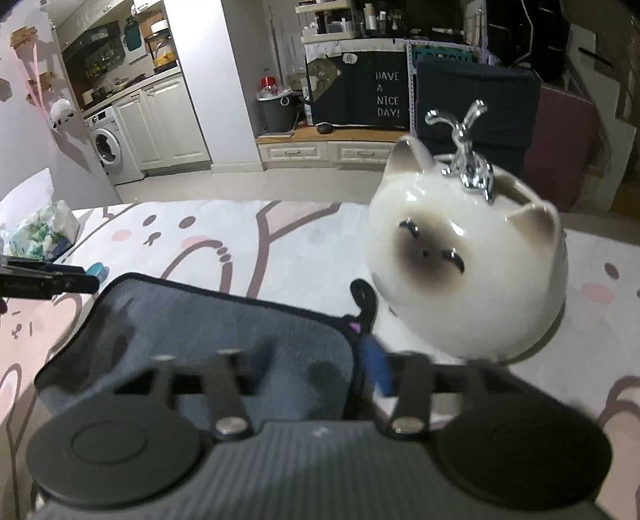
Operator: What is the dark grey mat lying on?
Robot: The dark grey mat is on a table covered with a patterned cloth.
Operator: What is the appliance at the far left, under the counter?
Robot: a washing machine
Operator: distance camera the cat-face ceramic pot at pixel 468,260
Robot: The camera sees the cat-face ceramic pot at pixel 468,260 at a depth of 15.1 centimeters.
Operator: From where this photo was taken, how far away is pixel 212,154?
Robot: The depth of pixel 212,154 is 205.5 centimeters.
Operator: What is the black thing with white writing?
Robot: a sign reading "have a nice day"
